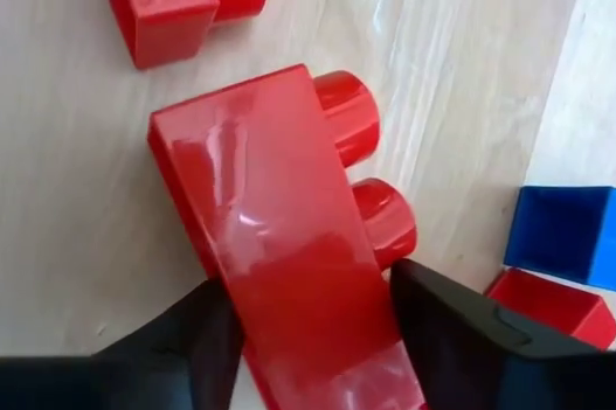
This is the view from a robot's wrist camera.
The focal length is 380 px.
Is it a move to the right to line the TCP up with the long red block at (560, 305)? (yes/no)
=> Yes.
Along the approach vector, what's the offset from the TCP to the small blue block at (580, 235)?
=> 1.6 centimetres.
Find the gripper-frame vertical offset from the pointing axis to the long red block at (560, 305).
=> Down: 1.4 centimetres.
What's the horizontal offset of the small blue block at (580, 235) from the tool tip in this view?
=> Right: 8.6 centimetres.
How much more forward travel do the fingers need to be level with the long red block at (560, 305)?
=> 0.5 centimetres.
